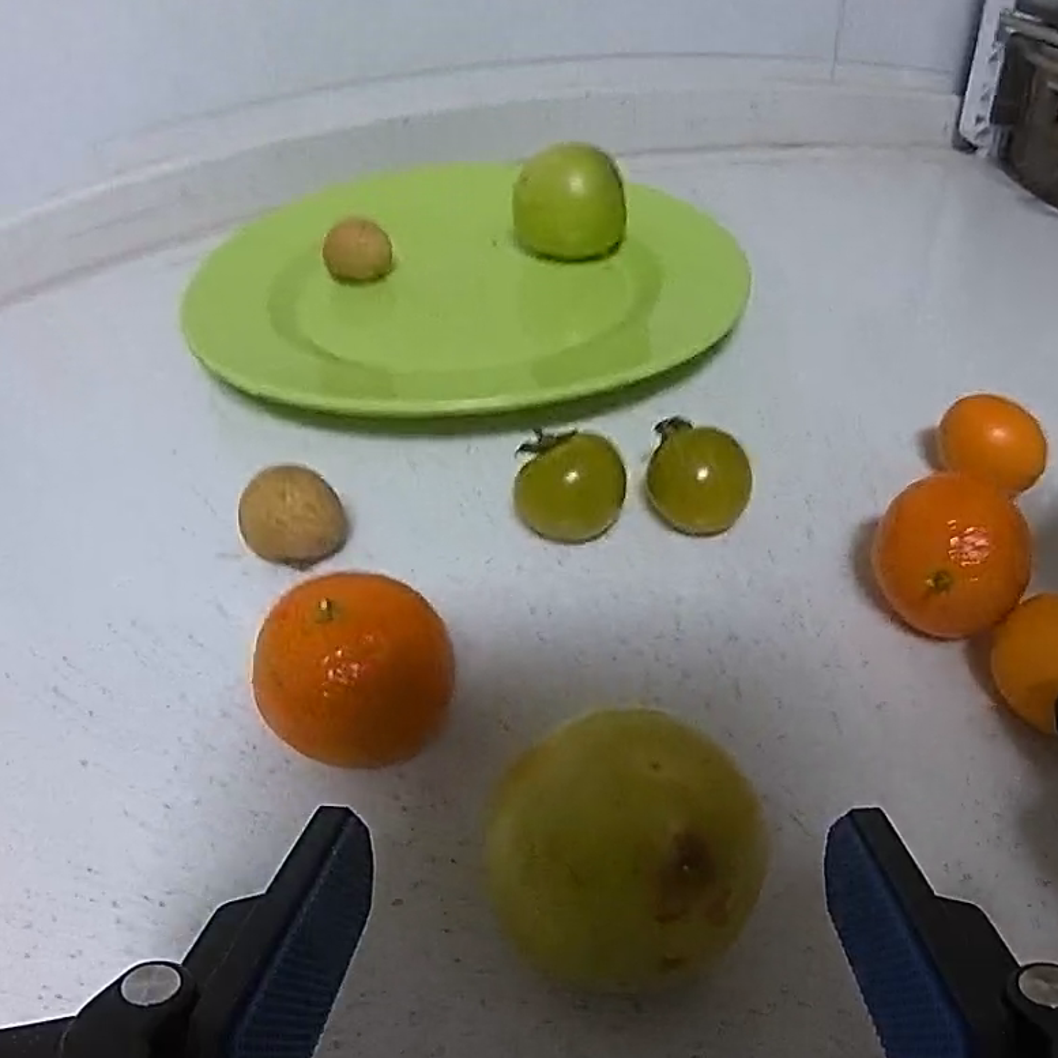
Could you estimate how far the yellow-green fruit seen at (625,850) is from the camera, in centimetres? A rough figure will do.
About 12 centimetres
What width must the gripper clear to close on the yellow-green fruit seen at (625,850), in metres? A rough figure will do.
About 0.04 metres
